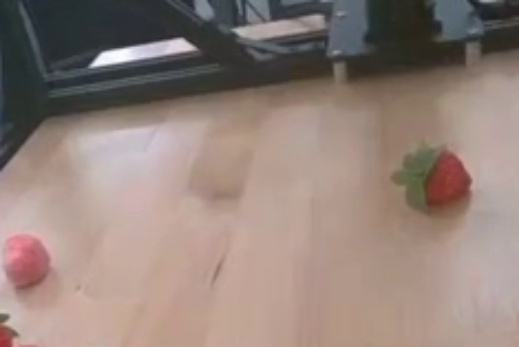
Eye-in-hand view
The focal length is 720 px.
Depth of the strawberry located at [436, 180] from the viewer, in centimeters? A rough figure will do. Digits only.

42

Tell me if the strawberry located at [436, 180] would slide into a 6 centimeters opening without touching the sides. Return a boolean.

True

